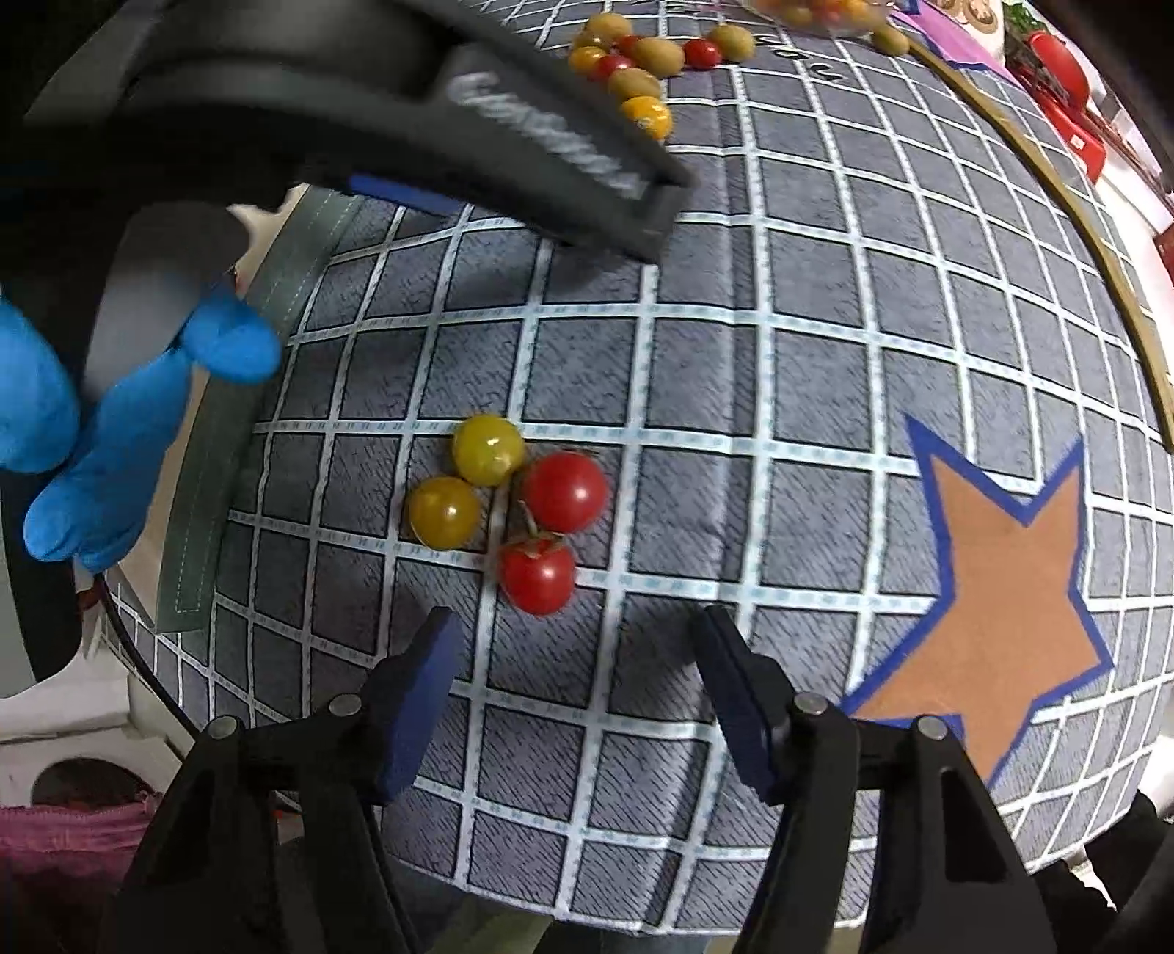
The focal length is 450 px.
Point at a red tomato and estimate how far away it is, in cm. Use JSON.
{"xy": [536, 571], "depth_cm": 12.2}
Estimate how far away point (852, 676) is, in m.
0.110
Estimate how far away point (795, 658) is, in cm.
11.5
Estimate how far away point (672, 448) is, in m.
0.132
